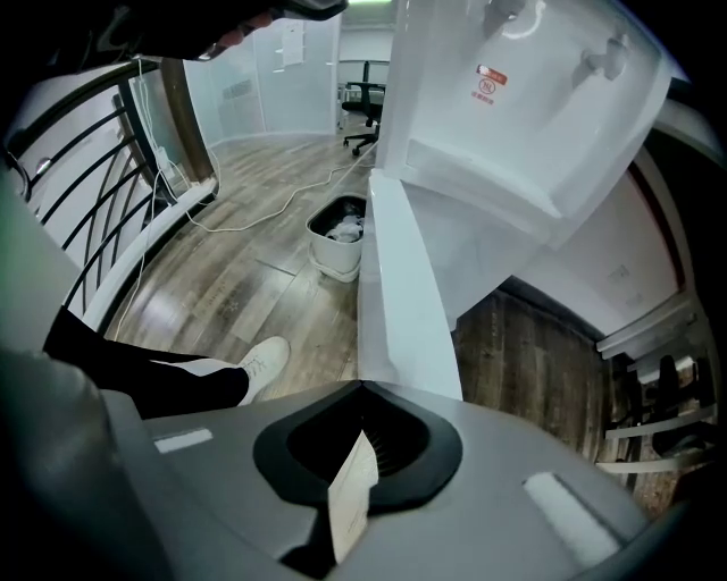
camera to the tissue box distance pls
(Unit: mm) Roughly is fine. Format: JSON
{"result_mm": null}
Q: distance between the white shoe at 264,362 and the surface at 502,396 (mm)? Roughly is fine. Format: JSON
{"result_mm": 721}
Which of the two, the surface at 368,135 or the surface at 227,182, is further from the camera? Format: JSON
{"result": "surface at 368,135"}
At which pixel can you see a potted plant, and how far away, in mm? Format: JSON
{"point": null, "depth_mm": null}
